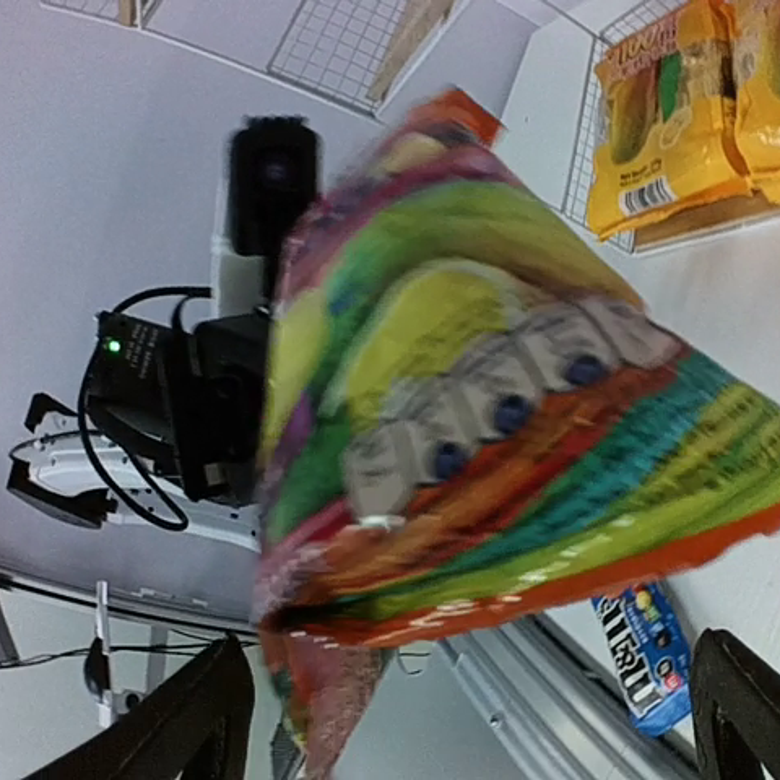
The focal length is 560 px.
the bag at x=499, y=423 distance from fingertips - 61 millimetres.
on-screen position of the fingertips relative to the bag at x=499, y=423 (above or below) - Below.
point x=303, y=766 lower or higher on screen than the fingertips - Lower.
